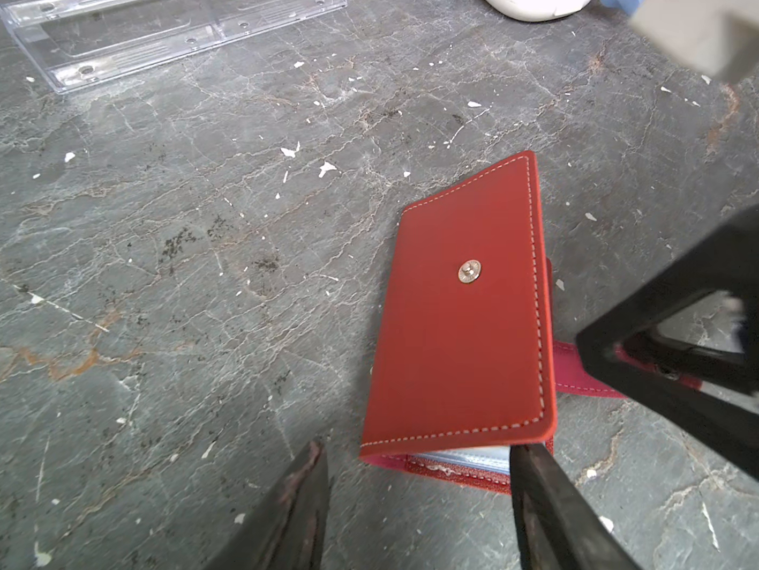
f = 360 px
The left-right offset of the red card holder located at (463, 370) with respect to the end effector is 14mm right.
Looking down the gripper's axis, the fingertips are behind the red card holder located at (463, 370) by 23mm.
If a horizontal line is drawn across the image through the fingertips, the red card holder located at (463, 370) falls above it.
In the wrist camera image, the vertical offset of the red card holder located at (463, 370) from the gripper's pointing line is 9mm up.
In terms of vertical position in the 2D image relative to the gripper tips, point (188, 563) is further down.
